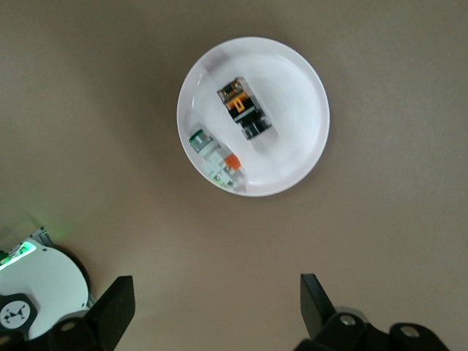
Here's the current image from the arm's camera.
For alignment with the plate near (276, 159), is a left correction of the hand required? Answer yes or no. no
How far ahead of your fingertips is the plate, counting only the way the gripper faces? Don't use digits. nineteen centimetres
